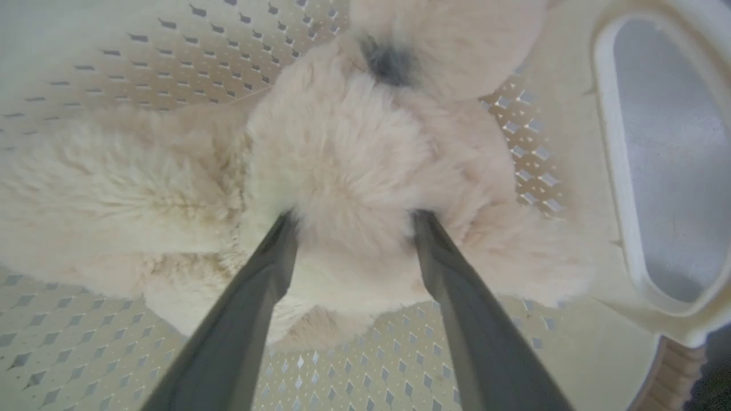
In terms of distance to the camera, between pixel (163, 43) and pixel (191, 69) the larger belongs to pixel (191, 69).
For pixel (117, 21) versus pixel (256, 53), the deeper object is pixel (256, 53).
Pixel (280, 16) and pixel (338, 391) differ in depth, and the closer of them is pixel (280, 16).
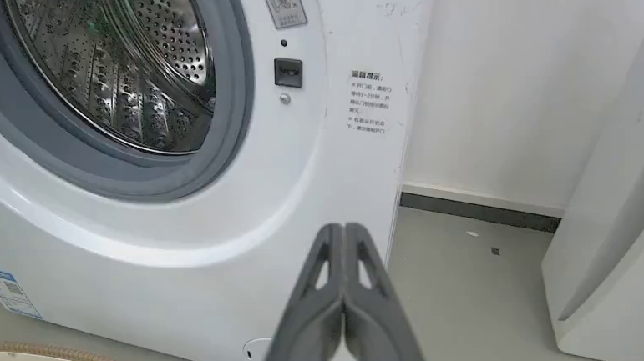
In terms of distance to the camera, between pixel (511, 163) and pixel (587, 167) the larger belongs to pixel (511, 163).
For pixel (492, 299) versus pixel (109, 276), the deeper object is pixel (492, 299).
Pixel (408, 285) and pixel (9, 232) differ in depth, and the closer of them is pixel (9, 232).
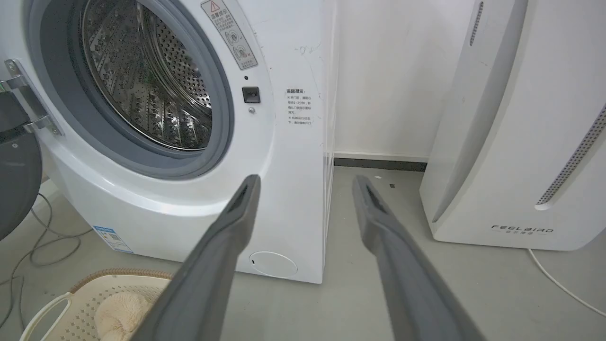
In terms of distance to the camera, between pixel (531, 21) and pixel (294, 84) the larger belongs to pixel (531, 21).
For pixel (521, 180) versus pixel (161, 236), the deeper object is pixel (161, 236).
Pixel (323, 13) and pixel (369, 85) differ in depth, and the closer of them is pixel (323, 13).
